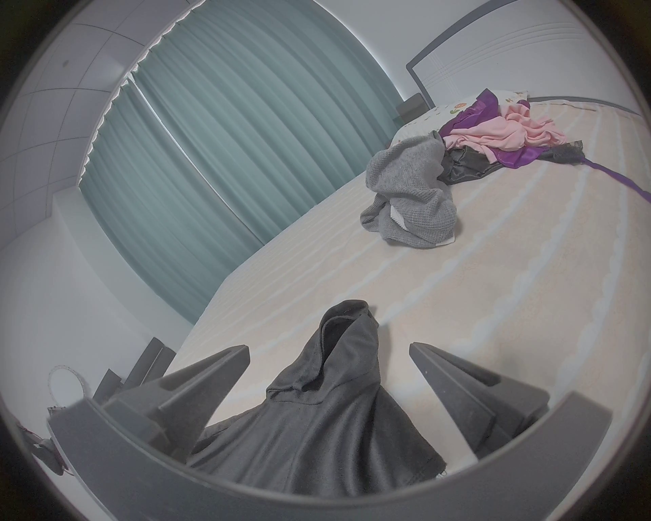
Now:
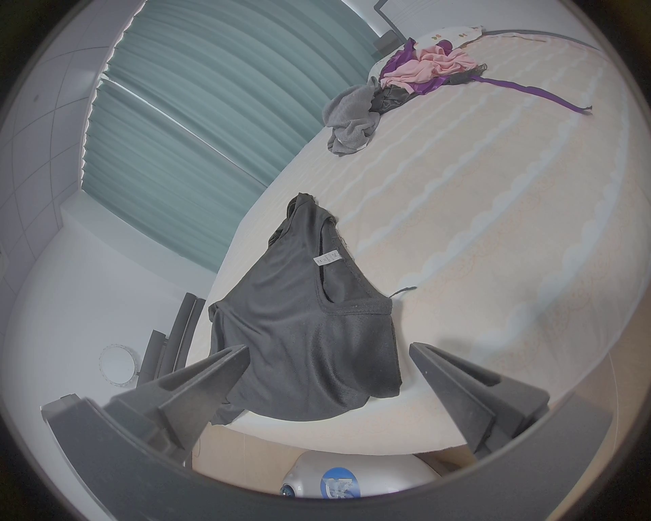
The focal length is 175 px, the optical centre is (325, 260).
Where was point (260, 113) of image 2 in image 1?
[271, 162]
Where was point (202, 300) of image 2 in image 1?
[171, 351]
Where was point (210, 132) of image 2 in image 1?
[215, 171]
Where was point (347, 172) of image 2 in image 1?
[434, 297]
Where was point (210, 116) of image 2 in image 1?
[218, 154]
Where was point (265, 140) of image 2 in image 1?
[271, 193]
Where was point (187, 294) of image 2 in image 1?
[154, 339]
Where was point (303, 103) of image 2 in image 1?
[317, 161]
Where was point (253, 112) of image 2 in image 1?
[264, 159]
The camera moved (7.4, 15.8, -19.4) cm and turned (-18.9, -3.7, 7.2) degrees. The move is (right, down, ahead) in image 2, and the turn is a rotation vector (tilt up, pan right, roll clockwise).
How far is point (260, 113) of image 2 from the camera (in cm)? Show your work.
Same point in image 1: (271, 162)
Lens distortion: too large to triangulate
Estimated depth: about 115.0 cm
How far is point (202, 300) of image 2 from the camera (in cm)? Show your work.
Same point in image 1: (171, 351)
Lens distortion: too large to triangulate
Estimated depth: about 209.9 cm
